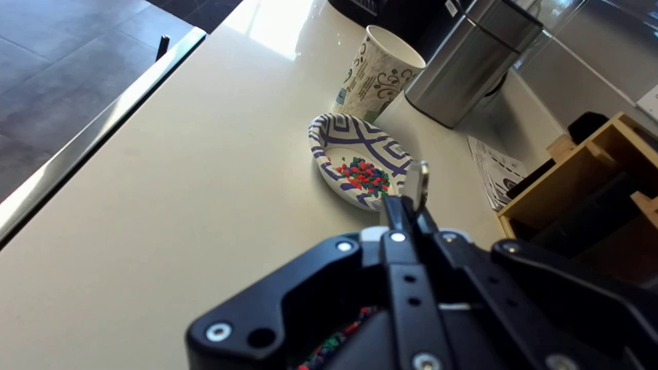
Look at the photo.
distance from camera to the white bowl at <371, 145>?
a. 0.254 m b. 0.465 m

b.

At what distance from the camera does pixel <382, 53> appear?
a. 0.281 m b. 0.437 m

b.

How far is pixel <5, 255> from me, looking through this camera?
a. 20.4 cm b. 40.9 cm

a.

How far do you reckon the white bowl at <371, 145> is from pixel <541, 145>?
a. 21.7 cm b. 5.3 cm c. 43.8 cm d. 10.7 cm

c.

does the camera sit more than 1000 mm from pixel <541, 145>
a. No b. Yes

a.

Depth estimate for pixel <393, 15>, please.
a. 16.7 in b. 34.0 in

b.

